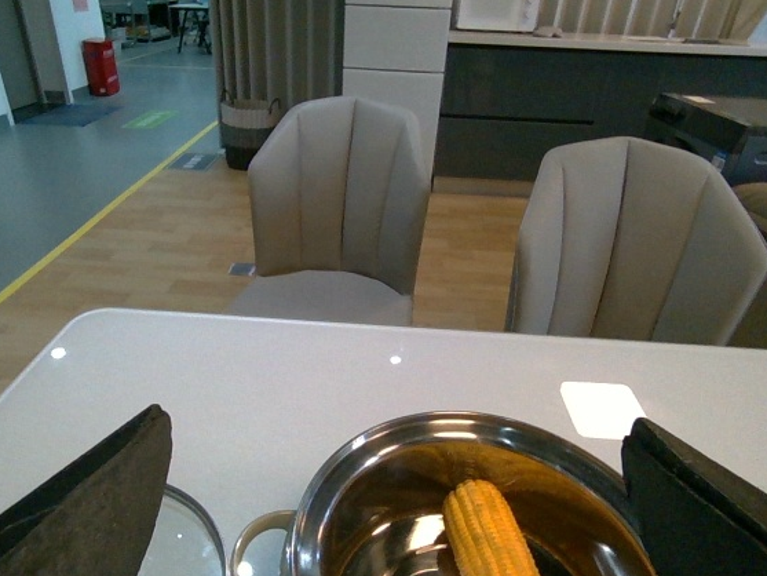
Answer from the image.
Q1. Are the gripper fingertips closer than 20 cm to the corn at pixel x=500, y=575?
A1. no

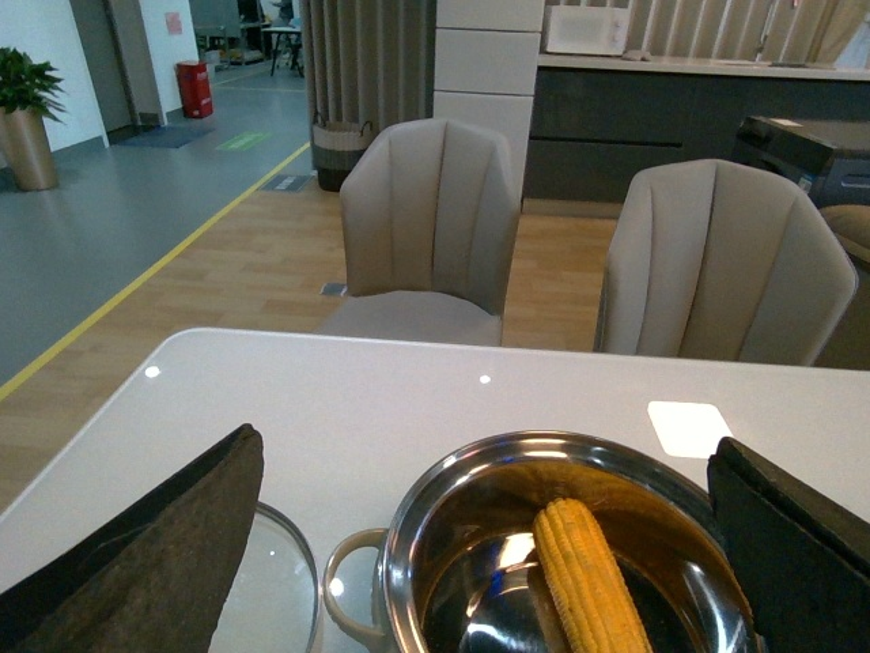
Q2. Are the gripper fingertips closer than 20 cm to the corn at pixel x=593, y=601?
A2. no

